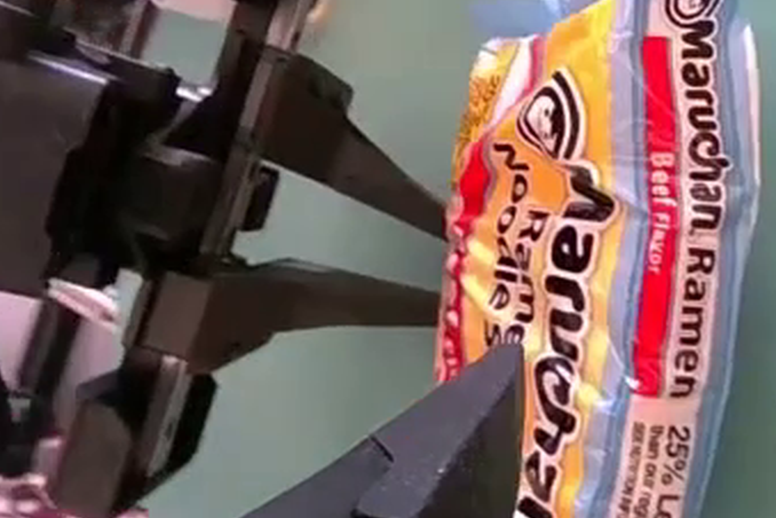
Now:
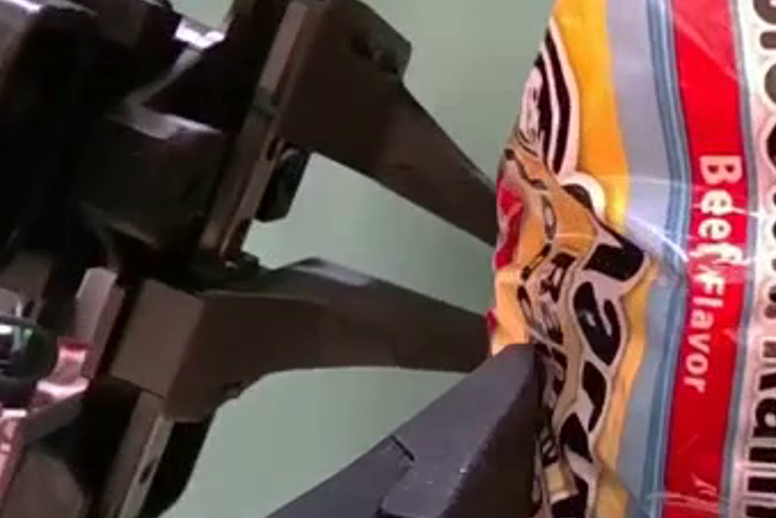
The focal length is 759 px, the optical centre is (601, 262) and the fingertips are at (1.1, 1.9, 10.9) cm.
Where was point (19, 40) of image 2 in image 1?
[96, 102]
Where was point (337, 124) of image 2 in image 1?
[300, 149]
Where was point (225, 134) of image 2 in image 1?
[217, 162]
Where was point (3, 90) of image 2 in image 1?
[88, 133]
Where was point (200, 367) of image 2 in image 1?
[211, 332]
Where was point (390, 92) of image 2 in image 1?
[337, 123]
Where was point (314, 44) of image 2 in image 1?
[281, 92]
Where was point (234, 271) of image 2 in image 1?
[229, 265]
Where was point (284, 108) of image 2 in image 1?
[261, 141]
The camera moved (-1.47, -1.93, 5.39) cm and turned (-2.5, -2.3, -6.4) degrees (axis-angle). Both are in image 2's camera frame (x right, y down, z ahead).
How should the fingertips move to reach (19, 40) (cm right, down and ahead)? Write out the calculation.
Match in image 1: (96, 102)
Lens distortion: small
Without the rotation = (96, 102) rotated by (2.5, 2.3, 6.4) degrees = (156, 18)
Parallax in x = 156 − 19 = 137 px
Pixels from centre = 156 − 601 = -445 px
Depth = (focal length × move right − pixels from centre × move ahead) ÷ parallax = (759 × (-1.47) − (-445) × 5.39) ÷ 137 = (-1115.73 − (-2398.55)) ÷ 137 = 1282.82 ÷ 137 = 9.4 cm
Right of the camera ≈ -7.3 cm
Down from the camera ≈ -2.8 cm
From the fingertips = (right, down, depth) − fingertips = (-7.3, -2.8, 9.4) − (1.1, 1.9, 10.9) = (-8.4, -4.7, -1.5) cm
Between the fingers? no
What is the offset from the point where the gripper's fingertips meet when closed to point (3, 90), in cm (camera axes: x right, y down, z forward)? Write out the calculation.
Match in image 1: (88, 133)
Lens distortion: small
Without the rotation = (88, 133) rotated by (2.5, 2.3, 6.4) degrees = (145, 48)
Parallax in x = 145 − 3 = 142 px
Pixels from centre = 145 − 601 = -456 px
Depth = (focal length × move right − pixels from centre × move ahead) ÷ parallax = (759 × (-1.47) − (-456) × 5.39) ÷ 142 = (-1115.73 − (-2457.84)) ÷ 142 = 1342.11 ÷ 142 = 9.5 cm
Right of the camera ≈ -7.6 cm
Down from the camera ≈ -2.2 cm
From the fingertips = (right, down, depth) − fingertips = (-7.6, -2.2, 9.5) − (1.1, 1.9, 10.9) = (-8.7, -4.1, -1.4) cm
Between the fingers? no
